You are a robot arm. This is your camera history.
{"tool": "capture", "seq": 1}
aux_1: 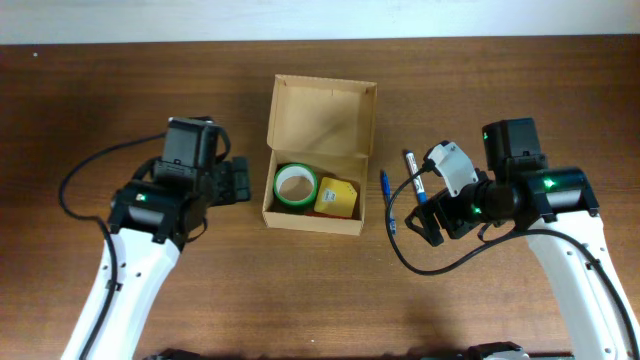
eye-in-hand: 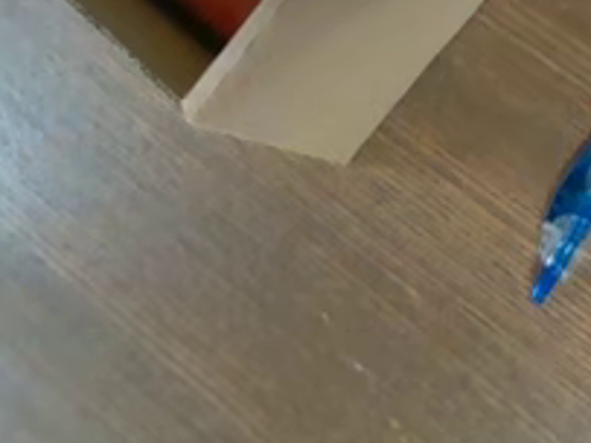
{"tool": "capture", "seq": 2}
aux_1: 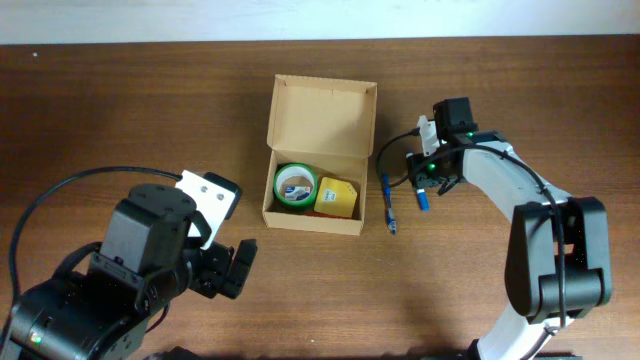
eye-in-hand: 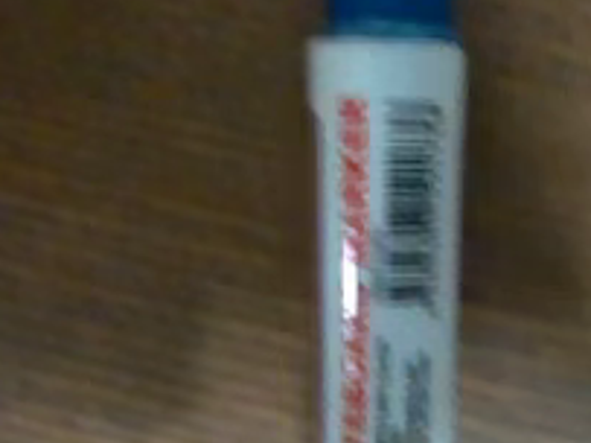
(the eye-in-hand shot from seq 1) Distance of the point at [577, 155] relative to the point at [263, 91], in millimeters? 104
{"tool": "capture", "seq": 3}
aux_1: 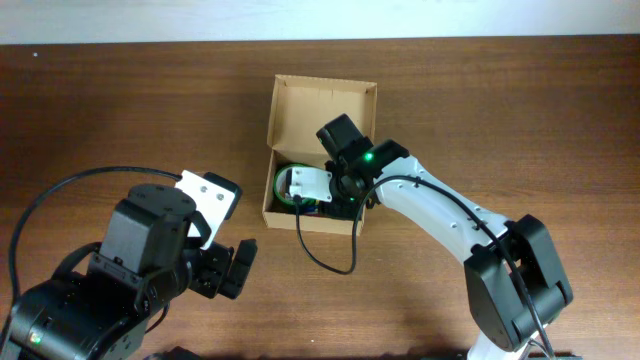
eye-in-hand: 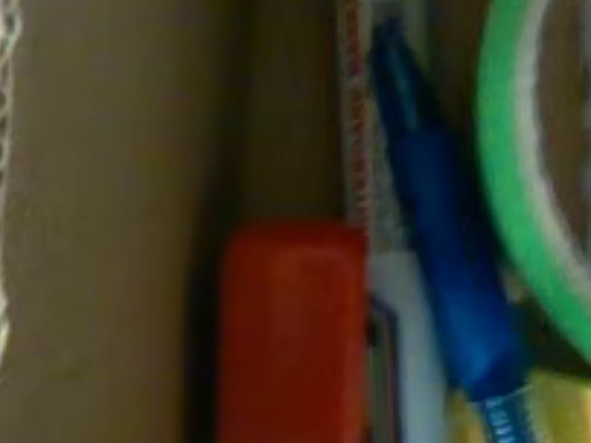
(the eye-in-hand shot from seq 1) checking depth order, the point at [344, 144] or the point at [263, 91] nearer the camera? point at [263, 91]
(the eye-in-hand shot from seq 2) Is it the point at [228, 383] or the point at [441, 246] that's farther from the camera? point at [228, 383]
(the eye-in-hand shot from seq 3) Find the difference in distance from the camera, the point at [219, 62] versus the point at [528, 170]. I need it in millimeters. 24
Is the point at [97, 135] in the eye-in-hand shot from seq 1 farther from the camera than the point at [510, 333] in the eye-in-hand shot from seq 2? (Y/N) Y.
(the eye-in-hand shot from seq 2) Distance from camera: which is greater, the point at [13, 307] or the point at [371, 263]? point at [13, 307]
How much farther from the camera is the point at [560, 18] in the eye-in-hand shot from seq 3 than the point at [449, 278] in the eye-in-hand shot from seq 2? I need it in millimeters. 53
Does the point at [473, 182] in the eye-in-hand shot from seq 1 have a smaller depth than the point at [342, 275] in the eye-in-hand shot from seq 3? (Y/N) N.
